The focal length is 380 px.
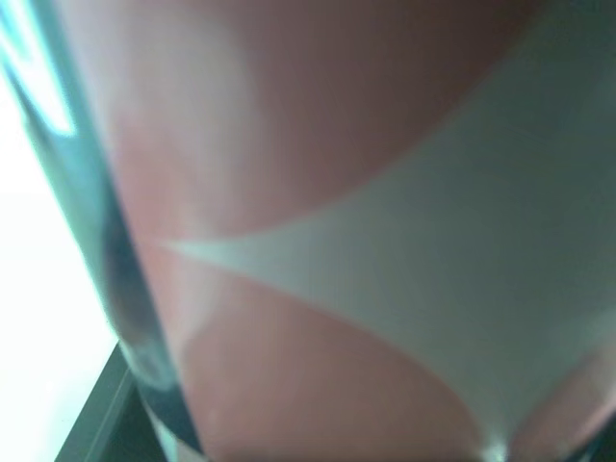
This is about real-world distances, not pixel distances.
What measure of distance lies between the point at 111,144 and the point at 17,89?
28mm

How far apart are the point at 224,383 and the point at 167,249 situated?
0.108 feet

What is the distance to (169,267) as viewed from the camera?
0.251 ft

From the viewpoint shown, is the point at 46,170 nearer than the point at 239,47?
No

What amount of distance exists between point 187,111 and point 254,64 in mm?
15

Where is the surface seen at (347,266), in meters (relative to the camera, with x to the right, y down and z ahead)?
(0.007, 0.007, 0.071)

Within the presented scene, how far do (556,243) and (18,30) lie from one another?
0.354ft

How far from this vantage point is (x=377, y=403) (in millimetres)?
83

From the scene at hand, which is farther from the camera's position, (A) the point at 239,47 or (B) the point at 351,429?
(B) the point at 351,429

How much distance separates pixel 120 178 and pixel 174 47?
0.028m

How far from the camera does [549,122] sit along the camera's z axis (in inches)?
2.55

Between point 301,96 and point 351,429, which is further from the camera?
point 351,429

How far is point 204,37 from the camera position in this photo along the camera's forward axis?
62 mm

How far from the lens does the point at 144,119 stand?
69 mm

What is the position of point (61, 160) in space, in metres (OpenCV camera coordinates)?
(-0.054, -0.015, 0.081)

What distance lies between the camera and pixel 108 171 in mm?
76

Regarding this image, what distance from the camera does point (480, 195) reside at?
67 mm

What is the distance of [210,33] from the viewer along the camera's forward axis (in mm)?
62

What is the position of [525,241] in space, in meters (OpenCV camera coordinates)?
(0.040, 0.002, 0.069)

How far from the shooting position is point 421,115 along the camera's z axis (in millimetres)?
63

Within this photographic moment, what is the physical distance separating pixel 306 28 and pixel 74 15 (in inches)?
1.64
